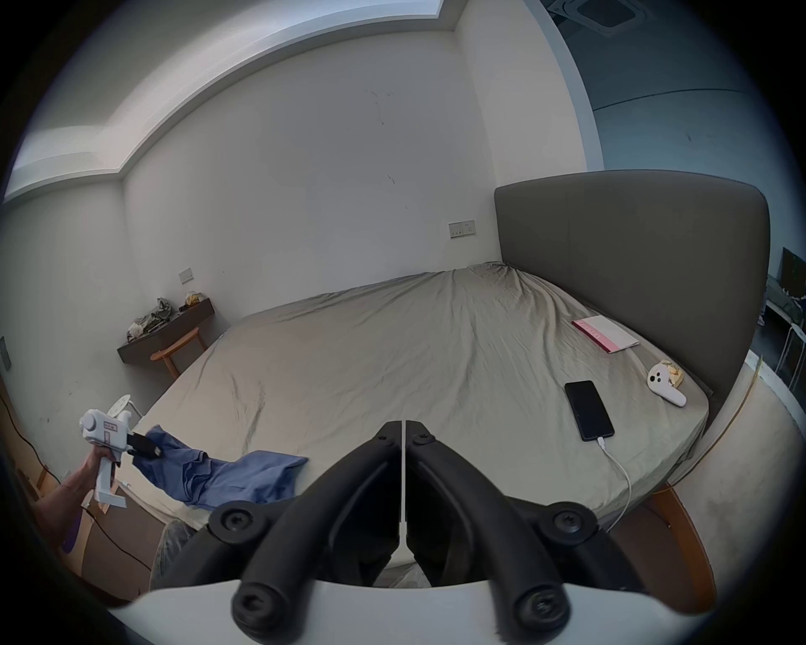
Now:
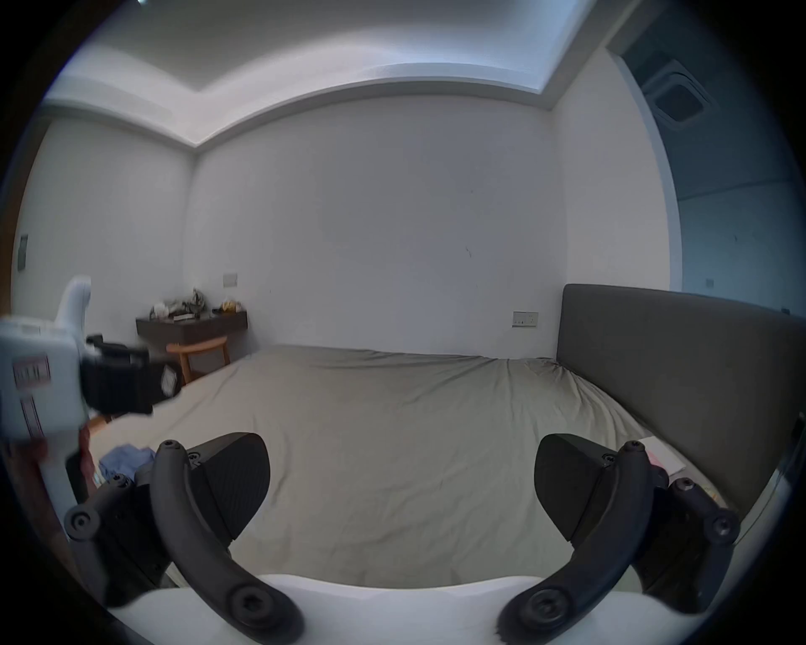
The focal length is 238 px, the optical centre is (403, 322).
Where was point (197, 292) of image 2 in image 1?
[161, 300]
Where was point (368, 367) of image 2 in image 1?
[323, 308]
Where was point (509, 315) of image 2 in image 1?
[445, 228]
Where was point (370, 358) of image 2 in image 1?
[325, 300]
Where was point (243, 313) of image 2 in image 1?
[206, 300]
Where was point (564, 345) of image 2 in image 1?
[505, 246]
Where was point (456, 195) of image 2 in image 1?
[368, 130]
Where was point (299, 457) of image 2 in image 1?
[270, 392]
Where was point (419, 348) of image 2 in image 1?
[368, 279]
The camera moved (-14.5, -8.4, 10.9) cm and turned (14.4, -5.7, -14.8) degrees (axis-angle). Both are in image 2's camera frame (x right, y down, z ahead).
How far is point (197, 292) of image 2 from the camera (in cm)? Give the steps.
Match in image 1: (161, 300)
Lens distortion: too large to triangulate
Depth by eye ≈ 151.1 cm
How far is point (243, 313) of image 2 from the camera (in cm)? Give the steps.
Match in image 1: (206, 300)
Lens distortion: too large to triangulate
Depth by eye ≈ 156.9 cm
